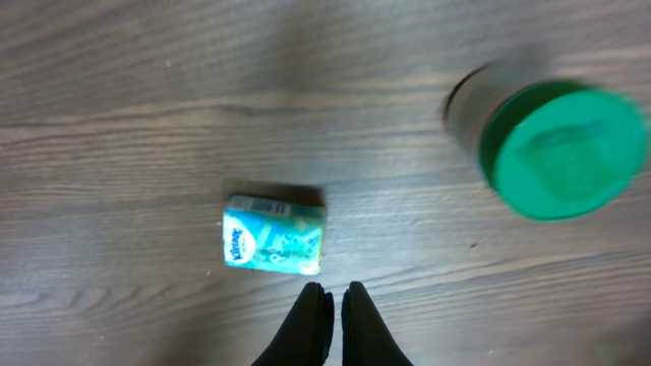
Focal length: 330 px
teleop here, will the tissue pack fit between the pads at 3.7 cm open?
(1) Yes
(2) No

(2)

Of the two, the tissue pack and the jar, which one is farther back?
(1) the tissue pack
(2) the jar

(1)

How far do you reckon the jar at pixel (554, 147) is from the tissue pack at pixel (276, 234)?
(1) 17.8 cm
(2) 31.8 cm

(1)

